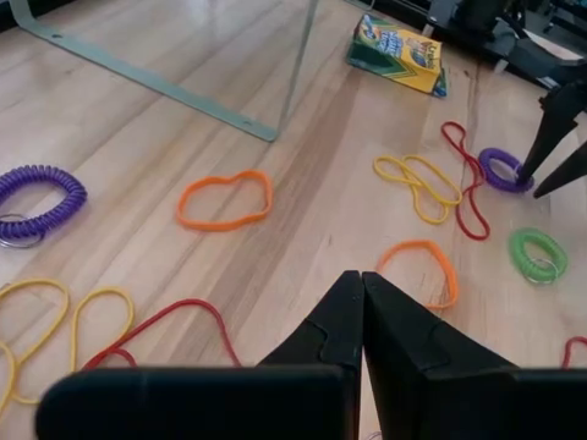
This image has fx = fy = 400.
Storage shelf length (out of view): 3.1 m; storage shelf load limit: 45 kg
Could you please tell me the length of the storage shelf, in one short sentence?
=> The storage shelf is 3.1 m long.
What's your best estimate of how long the yellow-and-green cardboard crayon box at pixel column 396, row 49 is?
=> It comes to about 10.1 cm.
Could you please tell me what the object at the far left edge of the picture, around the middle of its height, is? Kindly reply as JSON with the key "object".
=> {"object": "purple spiral coil keychain"}
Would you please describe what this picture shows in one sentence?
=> A wooden tabletop is scattered with colourful rubber bands, stringy loops, coil keychains and a crayon box, with dark gripper parts in the foreground and at the right edge.
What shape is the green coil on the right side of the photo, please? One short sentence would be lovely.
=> The green coil is shaped like a ring.
